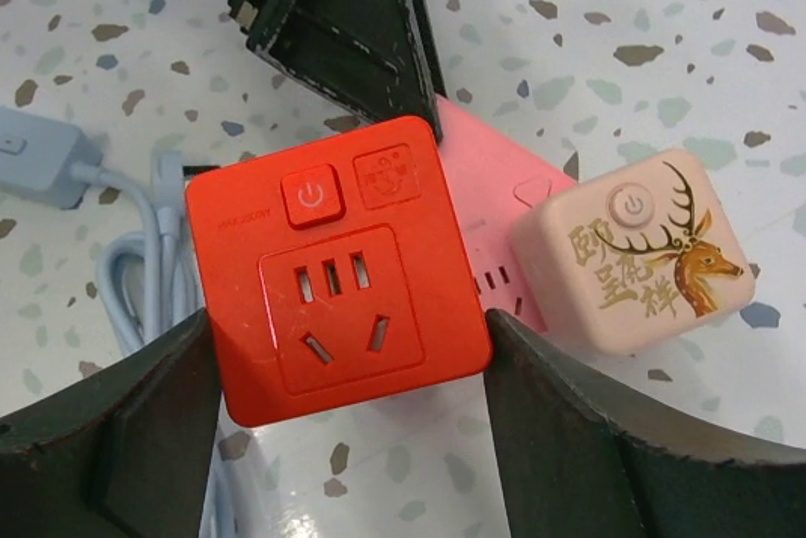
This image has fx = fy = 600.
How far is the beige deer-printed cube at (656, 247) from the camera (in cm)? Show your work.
Actual size ~ 6.7 cm
Endpoints: (534, 298), (726, 219)
Size in the image = sqrt((726 - 534)**2 + (298 - 219)**2) = 208 px
Distance = focal length * actual size / size in the image = 600 * 6.7 / 208 = 19.3 cm
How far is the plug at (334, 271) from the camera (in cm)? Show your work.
Actual size ~ 5.7 cm
Endpoints: (207, 305), (460, 239)
Size in the image = sqrt((460 - 207)**2 + (305 - 239)**2) = 261 px
Distance = focal length * actual size / size in the image = 600 * 5.7 / 261 = 13.1 cm
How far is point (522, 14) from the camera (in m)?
0.34
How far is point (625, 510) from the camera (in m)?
0.07
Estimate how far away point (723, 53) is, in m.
0.31
